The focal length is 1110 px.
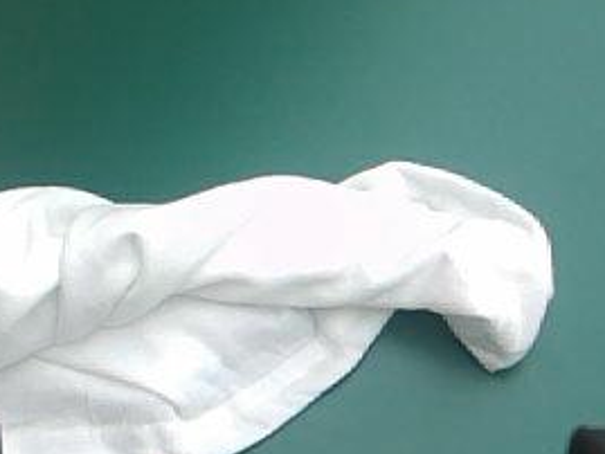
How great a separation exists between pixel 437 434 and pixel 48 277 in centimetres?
16.0

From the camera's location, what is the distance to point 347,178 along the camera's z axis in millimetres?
442

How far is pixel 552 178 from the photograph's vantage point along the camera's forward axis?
0.441 m

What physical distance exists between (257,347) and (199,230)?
0.053 meters

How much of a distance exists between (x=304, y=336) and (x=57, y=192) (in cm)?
11.8

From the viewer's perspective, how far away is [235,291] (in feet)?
1.382

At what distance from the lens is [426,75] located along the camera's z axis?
1.520ft

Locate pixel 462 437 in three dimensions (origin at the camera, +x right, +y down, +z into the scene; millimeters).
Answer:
(57, 76, 403)

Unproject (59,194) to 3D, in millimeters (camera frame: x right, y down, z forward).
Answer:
(-98, -13, 447)

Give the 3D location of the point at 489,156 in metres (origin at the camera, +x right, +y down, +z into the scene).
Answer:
(0.075, -0.028, 0.446)

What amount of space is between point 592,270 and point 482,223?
0.046 m

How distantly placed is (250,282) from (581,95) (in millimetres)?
156

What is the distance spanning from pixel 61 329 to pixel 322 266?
102 millimetres

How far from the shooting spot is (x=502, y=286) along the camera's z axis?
0.405 m

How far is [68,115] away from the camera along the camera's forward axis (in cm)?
46.3

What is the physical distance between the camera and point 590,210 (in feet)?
1.429

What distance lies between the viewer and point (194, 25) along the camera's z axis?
1.570 ft

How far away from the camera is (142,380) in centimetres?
41.2
